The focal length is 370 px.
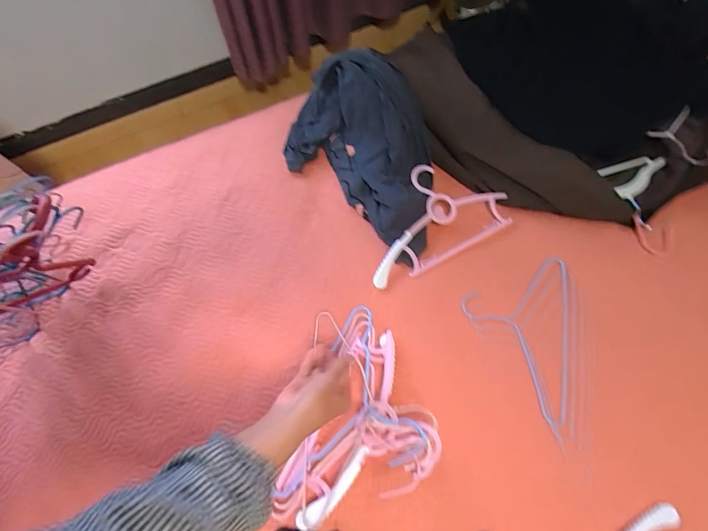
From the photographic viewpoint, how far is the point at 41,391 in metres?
0.570

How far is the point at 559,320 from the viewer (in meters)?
0.613

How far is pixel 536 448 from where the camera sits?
54.8cm

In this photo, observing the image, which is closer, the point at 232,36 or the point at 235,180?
the point at 235,180

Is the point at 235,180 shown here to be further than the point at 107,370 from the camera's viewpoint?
Yes

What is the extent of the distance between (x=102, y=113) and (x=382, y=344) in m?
1.453

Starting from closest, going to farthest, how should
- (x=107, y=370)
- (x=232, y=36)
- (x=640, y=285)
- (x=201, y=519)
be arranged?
(x=201, y=519) → (x=107, y=370) → (x=640, y=285) → (x=232, y=36)

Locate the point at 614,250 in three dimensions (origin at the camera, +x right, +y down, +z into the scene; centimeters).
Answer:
(47.6, -2.7, 66.9)

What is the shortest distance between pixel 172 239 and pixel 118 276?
0.109 m

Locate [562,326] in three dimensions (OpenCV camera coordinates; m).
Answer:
(0.346, 0.101, 0.609)

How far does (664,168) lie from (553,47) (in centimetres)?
55.4

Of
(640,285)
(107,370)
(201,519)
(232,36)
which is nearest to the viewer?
(201,519)

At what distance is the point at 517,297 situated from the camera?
0.624m

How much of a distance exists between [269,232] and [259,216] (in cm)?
4.1

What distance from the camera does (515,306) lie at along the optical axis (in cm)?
61.4

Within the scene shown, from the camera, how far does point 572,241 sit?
67.9 centimetres

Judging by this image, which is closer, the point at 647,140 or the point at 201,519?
the point at 201,519

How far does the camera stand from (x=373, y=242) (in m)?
0.654

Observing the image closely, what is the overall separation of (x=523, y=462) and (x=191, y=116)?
1824 millimetres

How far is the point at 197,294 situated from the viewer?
25.17 inches

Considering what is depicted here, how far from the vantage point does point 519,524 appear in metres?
0.506

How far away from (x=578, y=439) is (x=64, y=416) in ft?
2.535

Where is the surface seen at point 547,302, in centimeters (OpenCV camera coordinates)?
(32.8, 6.3, 62.3)
